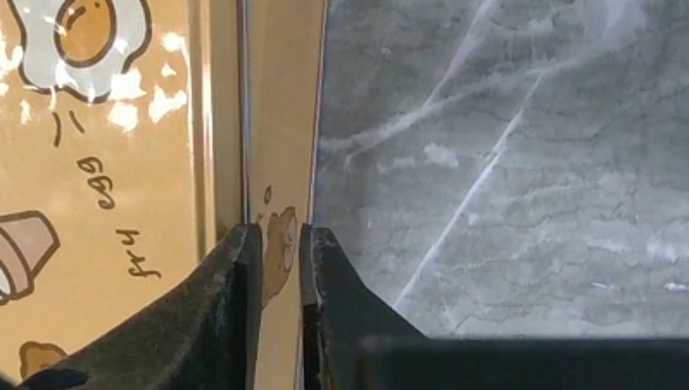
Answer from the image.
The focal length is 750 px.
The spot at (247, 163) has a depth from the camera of 148 millimeters.
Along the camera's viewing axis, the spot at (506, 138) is 189 millimeters out.
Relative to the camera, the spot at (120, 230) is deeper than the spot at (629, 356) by 112 millimeters.
